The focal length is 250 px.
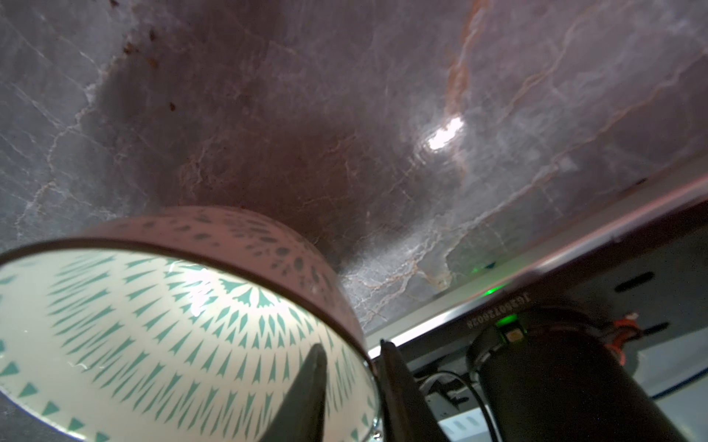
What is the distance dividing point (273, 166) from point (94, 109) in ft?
0.228

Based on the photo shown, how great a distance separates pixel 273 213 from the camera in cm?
11.5

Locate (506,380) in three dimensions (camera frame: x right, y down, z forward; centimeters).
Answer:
(6.8, 6.7, 10.8)

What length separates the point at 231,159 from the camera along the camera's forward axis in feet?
0.340

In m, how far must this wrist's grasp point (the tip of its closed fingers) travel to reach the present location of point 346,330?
0.044

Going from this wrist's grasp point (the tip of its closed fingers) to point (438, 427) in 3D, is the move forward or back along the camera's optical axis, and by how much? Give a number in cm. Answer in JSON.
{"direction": "back", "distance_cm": 3.6}

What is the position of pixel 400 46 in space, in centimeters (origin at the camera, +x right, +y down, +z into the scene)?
(1.7, -5.4, 8.4)

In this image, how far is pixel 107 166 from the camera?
0.349ft

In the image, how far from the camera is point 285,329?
129 millimetres

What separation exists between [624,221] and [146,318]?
216 mm

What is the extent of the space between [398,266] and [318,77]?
0.088m

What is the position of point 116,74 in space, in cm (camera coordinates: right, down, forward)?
(-8.5, -4.8, 9.0)

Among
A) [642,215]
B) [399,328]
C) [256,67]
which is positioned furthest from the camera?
[399,328]

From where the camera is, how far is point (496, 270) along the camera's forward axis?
0.136 metres

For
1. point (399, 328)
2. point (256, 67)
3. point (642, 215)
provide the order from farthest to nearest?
point (399, 328)
point (642, 215)
point (256, 67)

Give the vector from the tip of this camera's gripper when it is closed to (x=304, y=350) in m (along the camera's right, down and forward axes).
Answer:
(-0.023, 0.012, 0.029)

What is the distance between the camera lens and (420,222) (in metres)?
0.115

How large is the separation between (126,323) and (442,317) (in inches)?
5.94

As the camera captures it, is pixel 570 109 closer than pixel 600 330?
Yes

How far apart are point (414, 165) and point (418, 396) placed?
75mm

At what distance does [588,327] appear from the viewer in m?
0.119

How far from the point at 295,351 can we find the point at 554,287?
0.132m

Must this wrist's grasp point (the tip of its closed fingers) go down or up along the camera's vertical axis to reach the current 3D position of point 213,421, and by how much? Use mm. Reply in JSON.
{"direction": "down", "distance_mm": 37}

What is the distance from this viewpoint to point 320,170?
0.105m

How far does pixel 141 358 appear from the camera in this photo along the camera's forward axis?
0.107m

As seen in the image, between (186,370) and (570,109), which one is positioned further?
(186,370)
